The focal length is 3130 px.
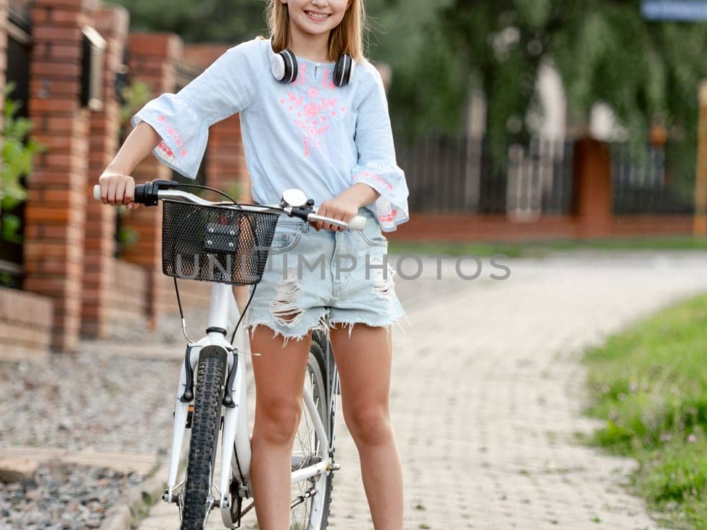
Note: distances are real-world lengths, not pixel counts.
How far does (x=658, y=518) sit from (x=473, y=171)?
138ft

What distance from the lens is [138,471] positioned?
12.8m

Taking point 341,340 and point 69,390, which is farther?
point 69,390

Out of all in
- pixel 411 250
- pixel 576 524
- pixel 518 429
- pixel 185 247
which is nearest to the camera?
pixel 185 247

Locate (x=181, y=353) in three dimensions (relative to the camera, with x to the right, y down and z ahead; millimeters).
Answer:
(-1153, 593, 20965)

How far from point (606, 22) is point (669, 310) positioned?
2259cm

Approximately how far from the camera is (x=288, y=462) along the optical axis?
8.52m

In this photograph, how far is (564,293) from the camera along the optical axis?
31306 millimetres

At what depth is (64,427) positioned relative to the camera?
1506 cm

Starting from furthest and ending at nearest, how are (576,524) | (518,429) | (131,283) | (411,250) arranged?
(411,250), (131,283), (518,429), (576,524)

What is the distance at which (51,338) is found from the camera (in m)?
19.9

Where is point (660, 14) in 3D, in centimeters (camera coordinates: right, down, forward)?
(433, -354, 4408)

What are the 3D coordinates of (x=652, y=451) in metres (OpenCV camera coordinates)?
(1.38, 0.86, 14.38)

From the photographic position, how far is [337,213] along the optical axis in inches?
305

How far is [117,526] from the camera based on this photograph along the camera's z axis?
36.3 feet

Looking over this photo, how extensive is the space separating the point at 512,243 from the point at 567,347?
28367 mm

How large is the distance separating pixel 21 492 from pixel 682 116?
131 feet

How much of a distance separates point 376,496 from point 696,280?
2603 centimetres

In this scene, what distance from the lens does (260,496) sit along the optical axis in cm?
847

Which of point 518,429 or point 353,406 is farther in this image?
point 518,429

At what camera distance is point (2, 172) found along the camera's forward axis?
1827cm

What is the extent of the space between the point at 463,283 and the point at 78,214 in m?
14.9

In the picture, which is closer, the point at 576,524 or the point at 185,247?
the point at 185,247
